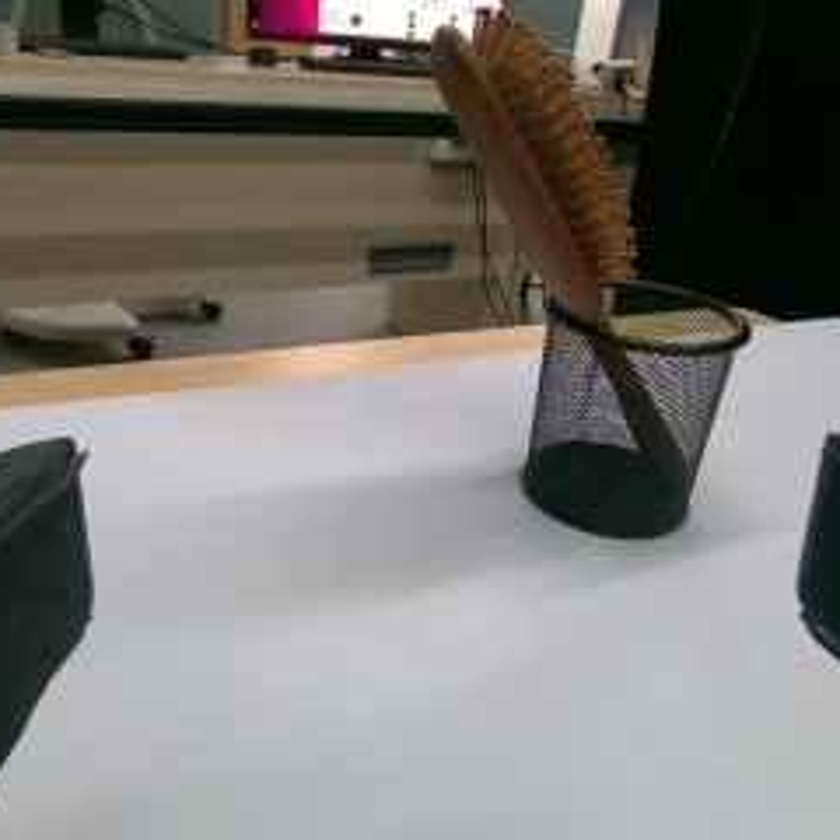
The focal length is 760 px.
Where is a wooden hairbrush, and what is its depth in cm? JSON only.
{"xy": [505, 89], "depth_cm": 27.3}
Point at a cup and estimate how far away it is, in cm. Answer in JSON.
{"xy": [635, 365], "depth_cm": 31.4}
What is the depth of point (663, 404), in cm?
32.1
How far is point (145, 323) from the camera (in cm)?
219.1
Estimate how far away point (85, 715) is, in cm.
24.1
